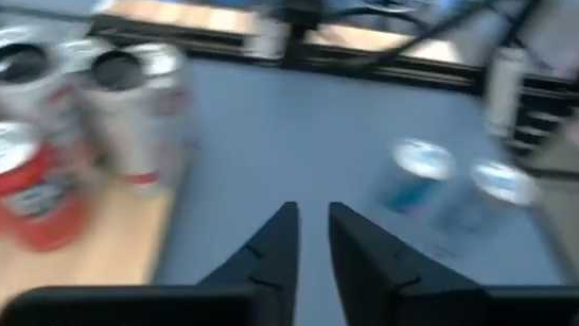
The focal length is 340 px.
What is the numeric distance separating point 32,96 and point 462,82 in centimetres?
72.0

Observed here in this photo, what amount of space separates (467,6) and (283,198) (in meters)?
0.472

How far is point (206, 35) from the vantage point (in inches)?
25.96

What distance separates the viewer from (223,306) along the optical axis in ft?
0.115

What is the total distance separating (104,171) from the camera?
389mm

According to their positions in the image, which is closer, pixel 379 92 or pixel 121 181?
pixel 121 181

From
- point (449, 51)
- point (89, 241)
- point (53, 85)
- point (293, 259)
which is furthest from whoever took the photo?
point (449, 51)

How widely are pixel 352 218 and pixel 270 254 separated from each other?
3.0 centimetres

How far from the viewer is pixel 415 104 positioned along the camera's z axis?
0.653 meters

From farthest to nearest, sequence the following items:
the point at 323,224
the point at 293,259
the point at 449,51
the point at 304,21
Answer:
the point at 449,51 → the point at 304,21 → the point at 323,224 → the point at 293,259

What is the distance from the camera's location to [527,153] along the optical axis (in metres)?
0.703

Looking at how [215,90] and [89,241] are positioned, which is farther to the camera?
[215,90]

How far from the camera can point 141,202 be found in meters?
0.376

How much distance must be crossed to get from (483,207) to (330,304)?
0.630 ft

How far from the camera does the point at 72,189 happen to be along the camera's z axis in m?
0.319

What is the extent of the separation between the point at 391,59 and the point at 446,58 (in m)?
0.166

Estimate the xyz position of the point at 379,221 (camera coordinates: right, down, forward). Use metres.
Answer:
(0.108, 0.070, 0.419)

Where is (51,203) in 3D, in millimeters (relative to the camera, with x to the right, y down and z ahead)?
(-209, 35, 294)

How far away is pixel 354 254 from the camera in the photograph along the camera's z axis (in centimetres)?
7.9

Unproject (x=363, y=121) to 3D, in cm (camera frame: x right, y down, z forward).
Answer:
(12.7, -7.1, 59.4)

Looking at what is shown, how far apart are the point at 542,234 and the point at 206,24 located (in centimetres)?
68.4

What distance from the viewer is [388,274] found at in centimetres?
6.2
